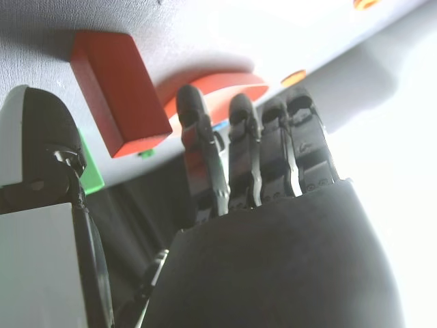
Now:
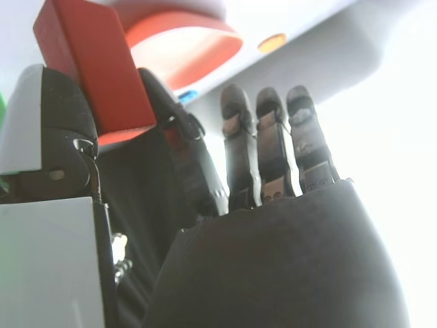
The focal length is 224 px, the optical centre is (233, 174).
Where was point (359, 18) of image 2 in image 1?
[374, 51]
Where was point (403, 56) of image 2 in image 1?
[419, 82]
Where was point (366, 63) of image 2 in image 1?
[383, 89]
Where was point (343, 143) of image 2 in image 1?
[367, 163]
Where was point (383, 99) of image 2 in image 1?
[403, 121]
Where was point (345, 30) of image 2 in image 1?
[361, 62]
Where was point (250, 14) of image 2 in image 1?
[273, 63]
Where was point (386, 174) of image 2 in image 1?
[412, 192]
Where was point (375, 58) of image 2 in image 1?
[392, 85]
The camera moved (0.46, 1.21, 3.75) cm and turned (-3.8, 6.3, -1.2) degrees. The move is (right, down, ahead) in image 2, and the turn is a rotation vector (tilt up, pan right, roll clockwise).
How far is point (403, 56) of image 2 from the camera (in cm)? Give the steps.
In image 1: (419, 82)
Lens distortion: small
Corrected for the turn = (419, 82) rotated by (3.8, -6.3, 1.2) degrees = (387, 76)
Shift in y = 76 − 56 = 20 px
Pixels from centre = 76 − 174 = -98 px
Depth = (focal length × move down − pixels from centre × move ahead) ÷ shift = (224 × 1.21 − (-98) × 3.75) ÷ 20 = (271.04 − (-367.5)) ÷ 20 = 638.54 ÷ 20 = 31.9 cm
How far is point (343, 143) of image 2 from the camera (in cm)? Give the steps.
In image 1: (367, 163)
Lens distortion: small
Corrected for the turn = (367, 163) rotated by (3.8, -6.3, 1.2) degrees = (336, 151)
Shift in y = 151 − 143 = 8 px, too small to triangulate
Estimated depth ≈ 42.1 cm
